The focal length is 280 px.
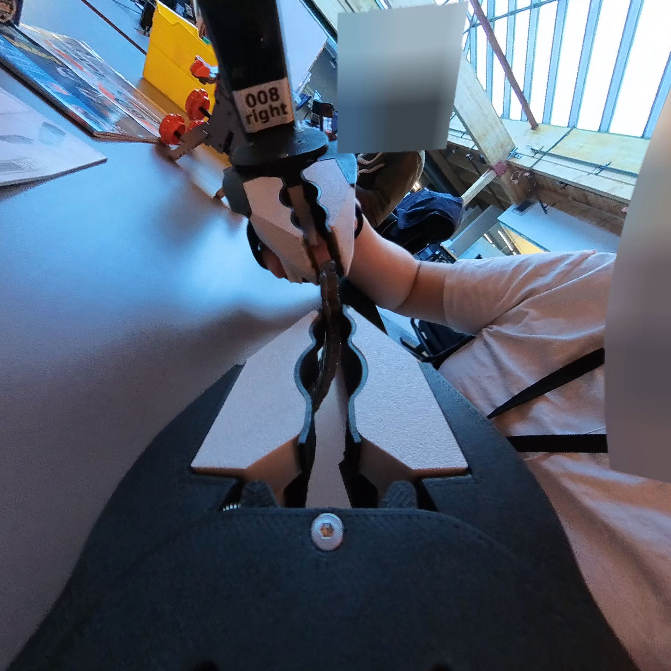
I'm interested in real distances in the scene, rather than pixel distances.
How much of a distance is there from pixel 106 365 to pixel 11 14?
1.359 ft

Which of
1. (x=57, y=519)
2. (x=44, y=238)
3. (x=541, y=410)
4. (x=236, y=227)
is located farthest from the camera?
(x=236, y=227)

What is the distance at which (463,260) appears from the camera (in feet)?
1.445

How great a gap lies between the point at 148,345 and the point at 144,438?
5.7cm

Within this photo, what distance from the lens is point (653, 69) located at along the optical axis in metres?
3.739

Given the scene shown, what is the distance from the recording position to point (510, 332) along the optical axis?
35.8 centimetres

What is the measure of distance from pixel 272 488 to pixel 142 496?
28mm

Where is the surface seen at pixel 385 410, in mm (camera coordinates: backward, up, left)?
(-78, -21, -14)

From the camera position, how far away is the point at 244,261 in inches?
11.97

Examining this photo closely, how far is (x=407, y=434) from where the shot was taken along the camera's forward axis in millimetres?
72

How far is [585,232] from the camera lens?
494.8 cm

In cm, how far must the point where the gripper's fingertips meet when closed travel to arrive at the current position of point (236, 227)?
25.9

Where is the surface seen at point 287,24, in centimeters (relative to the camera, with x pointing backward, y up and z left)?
(-284.4, 313.7, 48.5)

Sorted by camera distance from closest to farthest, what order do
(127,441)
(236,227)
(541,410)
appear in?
(127,441), (541,410), (236,227)

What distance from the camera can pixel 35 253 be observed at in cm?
15.4

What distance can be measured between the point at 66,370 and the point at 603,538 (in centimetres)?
38.2

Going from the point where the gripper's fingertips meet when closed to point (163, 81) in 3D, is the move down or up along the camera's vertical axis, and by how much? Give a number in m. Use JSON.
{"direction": "up", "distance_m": 0.416}

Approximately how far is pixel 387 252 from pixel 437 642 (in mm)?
403

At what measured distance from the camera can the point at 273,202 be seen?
0.169 metres

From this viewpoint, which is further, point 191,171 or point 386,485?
point 191,171

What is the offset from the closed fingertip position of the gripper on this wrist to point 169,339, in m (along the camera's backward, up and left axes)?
(-0.024, -0.017, 0.104)

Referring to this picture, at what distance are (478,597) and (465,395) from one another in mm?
346

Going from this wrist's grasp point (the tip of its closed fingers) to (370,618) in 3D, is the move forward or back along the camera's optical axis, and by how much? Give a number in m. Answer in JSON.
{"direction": "back", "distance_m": 0.112}

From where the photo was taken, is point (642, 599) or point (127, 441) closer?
point (127, 441)

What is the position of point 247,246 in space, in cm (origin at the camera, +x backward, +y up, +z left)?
(-33.4, 10.5, 10.4)

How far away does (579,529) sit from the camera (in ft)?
0.786

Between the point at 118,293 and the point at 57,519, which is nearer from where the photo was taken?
the point at 57,519
